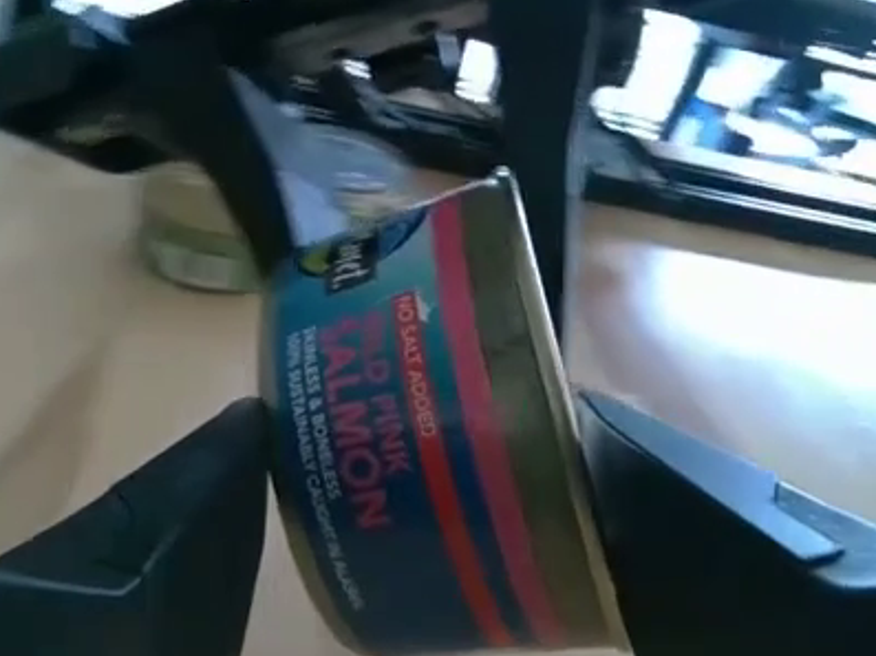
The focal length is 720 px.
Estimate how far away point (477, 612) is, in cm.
9.7
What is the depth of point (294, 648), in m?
0.189
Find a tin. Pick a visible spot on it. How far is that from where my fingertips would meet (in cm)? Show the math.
Where the fingertips would meet: at (435, 426), depth: about 10.9 cm
Tin: at (431, 482), depth: about 9.3 cm
Forward = object depth - fingertip depth = 9.3 - 10.9 = -1.6 cm
Right of the fingertips: about -0.2 cm
Down from the fingertips: about 0.5 cm
Straight-line distance = sqrt(forward^2 + right^2 + down^2) = sqrt((-1.6)^2 + (-0.2)^2 + 0.5^2) = 1.7 cm
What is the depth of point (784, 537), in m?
0.064
